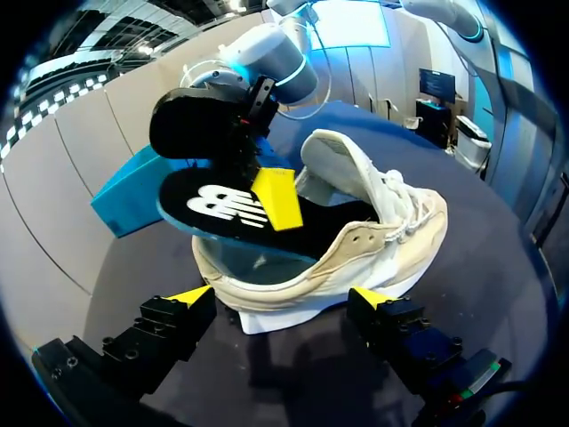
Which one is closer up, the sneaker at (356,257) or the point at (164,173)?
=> sneaker at (356,257)
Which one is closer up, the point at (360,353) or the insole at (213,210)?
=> insole at (213,210)
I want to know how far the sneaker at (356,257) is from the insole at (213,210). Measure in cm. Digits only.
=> 9.5
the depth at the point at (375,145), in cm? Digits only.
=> 41.0
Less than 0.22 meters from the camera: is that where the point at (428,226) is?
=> yes
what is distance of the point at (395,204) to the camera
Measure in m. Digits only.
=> 0.136
